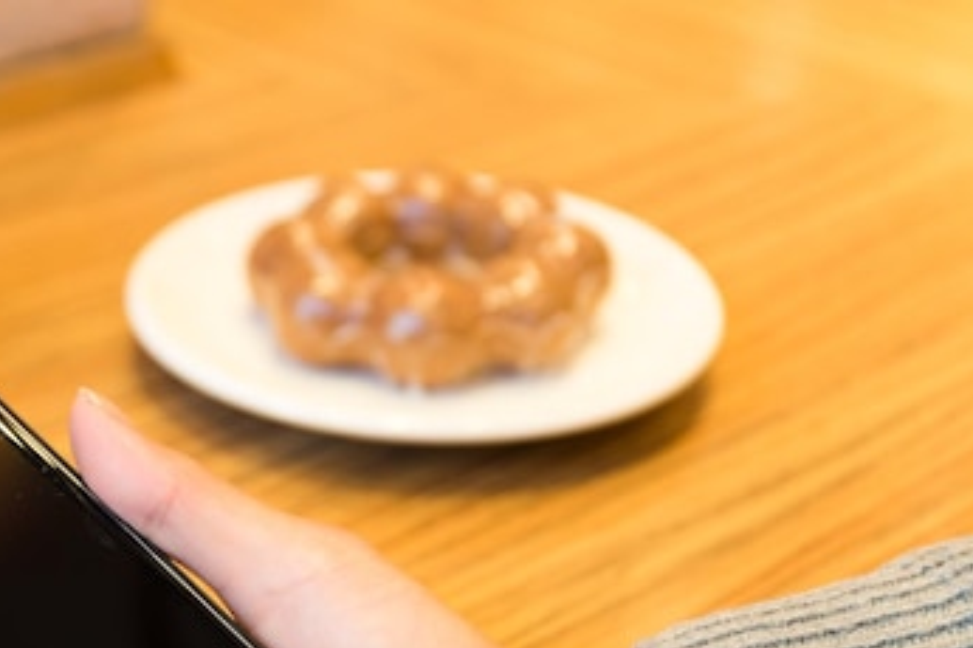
I need to know if the white plate is closer than 970 millimetres to the camera. Reply YES or NO.
YES.
I need to know if point (x=686, y=381) is closer than 1000 millimetres to the camera. Reply YES or NO.
YES.
I need to know if point (x=596, y=463) is closer than 800 millimetres to the camera. Reply YES or NO.
YES.
I need to know if point (x=889, y=66) is closer than 1400 millimetres to the camera. Reply YES or NO.
YES.
I need to know if point (x=399, y=46) is closer than 700 millimetres to the camera. Reply YES or NO.
NO.
What's the as-the-crow-flies distance from the white plate @ (x=359, y=404) to point (x=399, y=46) (millimeters)?
291 millimetres.
